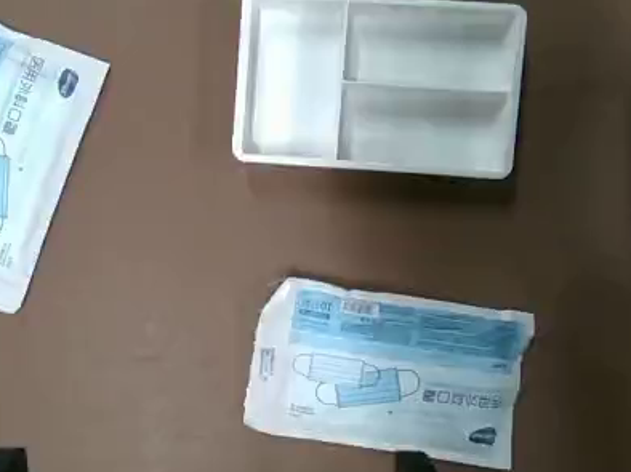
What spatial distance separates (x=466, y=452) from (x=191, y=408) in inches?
9.95

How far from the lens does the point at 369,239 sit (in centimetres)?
56.7

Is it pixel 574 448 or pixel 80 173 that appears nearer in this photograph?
pixel 80 173

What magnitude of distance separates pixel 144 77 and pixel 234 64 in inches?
3.20

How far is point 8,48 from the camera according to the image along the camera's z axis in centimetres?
53.4

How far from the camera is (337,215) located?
564mm

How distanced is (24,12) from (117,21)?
0.085 meters

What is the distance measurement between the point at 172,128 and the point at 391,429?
1.097 feet

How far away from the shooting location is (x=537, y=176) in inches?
22.63

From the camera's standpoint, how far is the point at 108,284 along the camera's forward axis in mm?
552

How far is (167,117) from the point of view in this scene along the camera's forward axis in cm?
55.2

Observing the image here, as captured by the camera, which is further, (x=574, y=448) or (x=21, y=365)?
(x=574, y=448)

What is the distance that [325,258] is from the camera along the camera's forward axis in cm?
56.5

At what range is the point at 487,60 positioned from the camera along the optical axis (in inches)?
22.30

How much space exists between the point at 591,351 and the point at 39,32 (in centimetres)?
57.5

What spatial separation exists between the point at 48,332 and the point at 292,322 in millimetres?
225

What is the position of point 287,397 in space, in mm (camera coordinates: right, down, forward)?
(-26, 146, 556)

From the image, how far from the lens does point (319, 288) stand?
1.807ft

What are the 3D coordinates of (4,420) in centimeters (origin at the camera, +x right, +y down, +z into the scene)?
(-29.2, 17.3, 54.9)

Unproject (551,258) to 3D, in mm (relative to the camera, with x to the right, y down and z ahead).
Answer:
(209, 21, 577)
